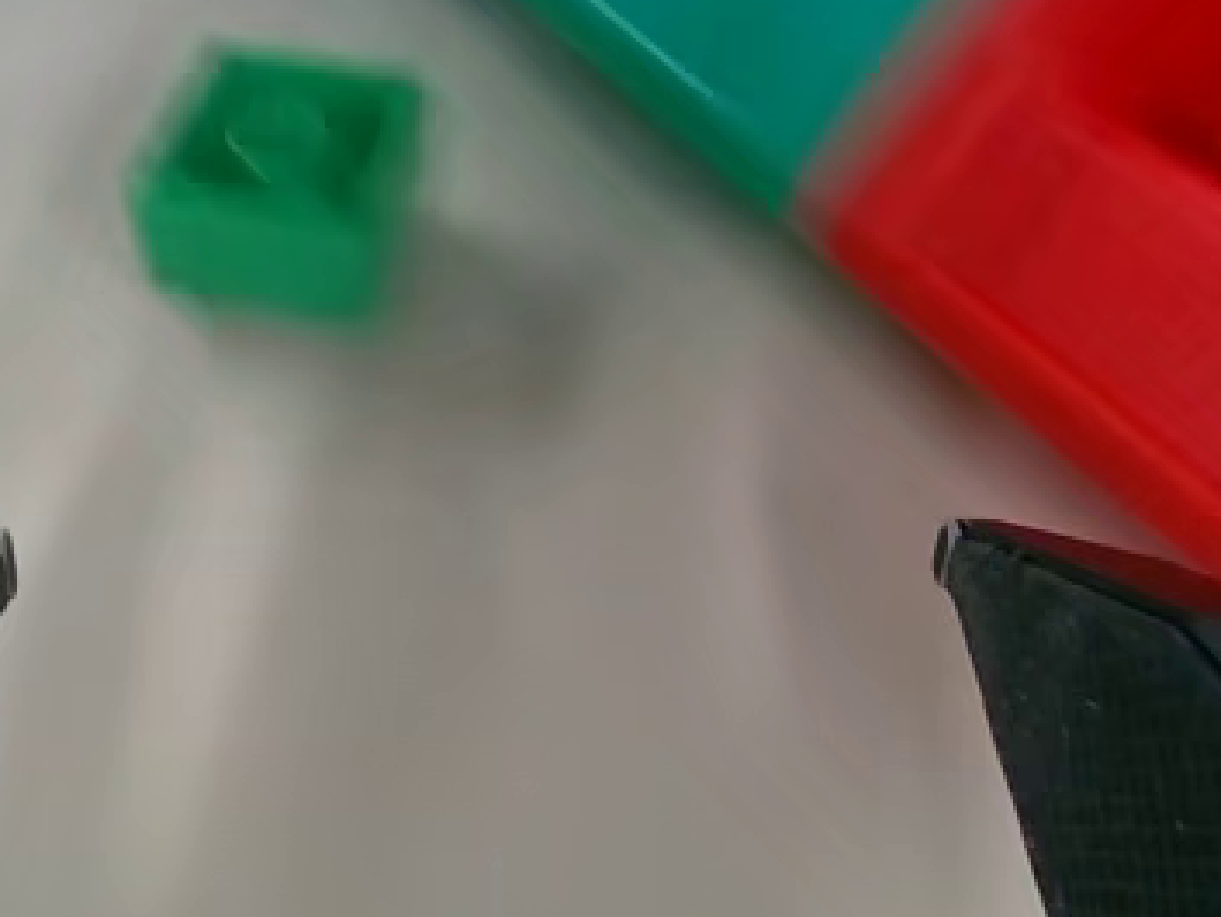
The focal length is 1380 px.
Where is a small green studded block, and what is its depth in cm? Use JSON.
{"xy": [278, 167], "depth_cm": 17.7}
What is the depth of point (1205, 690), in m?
0.071
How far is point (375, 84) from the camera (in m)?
0.185
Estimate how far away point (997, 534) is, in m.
0.098
